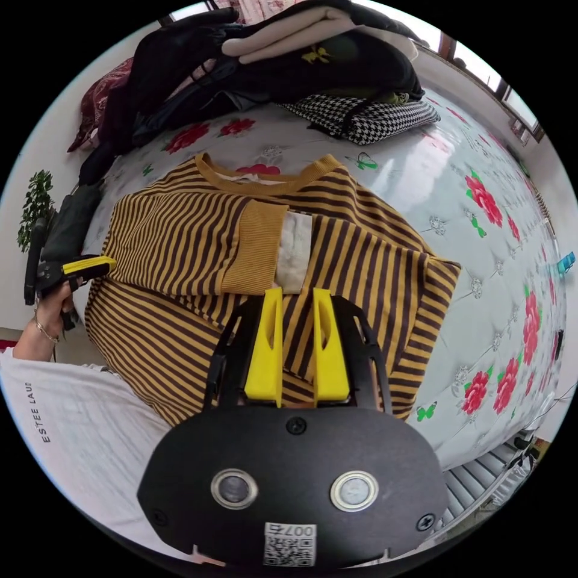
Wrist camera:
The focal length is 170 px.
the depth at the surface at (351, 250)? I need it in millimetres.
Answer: The camera is 140 millimetres from the surface at (351, 250).
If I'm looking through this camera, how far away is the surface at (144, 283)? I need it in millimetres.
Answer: That's 159 millimetres.
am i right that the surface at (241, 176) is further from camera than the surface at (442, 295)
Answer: Yes.
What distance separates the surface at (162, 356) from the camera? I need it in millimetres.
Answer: The surface at (162, 356) sits about 149 millimetres away.
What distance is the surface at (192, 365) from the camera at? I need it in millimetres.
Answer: 145 millimetres from the camera.
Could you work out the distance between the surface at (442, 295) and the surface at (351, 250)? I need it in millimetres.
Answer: That's roughly 94 millimetres.
